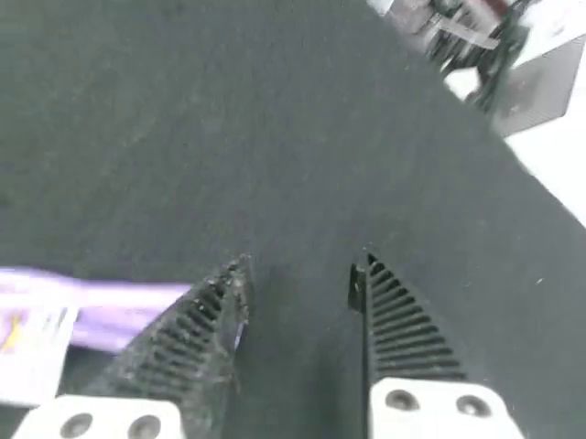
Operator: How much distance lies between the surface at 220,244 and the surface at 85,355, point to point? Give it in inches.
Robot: 2.2 inches
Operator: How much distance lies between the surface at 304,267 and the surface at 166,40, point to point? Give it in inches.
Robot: 4.2 inches
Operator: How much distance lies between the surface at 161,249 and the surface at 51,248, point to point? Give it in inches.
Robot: 1.3 inches
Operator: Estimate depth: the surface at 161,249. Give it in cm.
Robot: 14.8 centimeters
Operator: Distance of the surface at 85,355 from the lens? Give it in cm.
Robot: 13.1 centimeters
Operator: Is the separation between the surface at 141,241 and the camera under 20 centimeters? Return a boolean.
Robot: true
